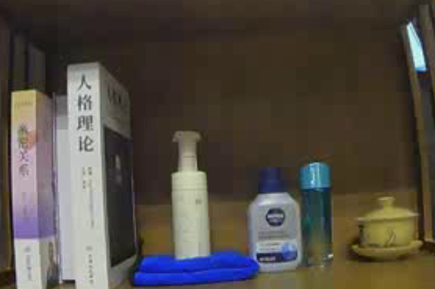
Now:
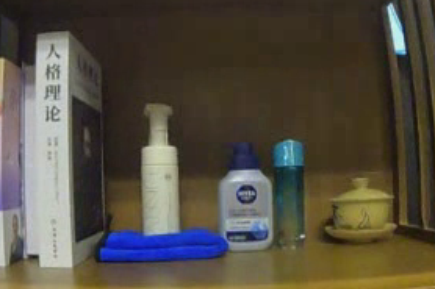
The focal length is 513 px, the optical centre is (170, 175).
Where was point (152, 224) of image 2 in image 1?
[184, 248]
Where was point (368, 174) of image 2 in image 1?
[393, 192]
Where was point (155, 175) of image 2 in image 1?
[185, 200]
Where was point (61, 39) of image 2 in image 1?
[91, 70]
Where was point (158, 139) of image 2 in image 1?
[188, 165]
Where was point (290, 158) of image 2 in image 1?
[316, 180]
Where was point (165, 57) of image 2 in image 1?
[190, 82]
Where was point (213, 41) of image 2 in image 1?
[237, 65]
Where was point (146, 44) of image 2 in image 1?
[172, 70]
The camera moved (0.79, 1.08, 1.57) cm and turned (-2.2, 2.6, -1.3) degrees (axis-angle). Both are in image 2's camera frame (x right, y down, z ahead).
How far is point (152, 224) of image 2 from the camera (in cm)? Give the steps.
Same point in image 1: (184, 248)
Lens distortion: too large to triangulate
Depth by eye ≈ 57.8 cm
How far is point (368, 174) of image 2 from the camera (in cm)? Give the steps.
Same point in image 1: (393, 192)
Lens distortion: too large to triangulate
Depth by eye ≈ 67.3 cm
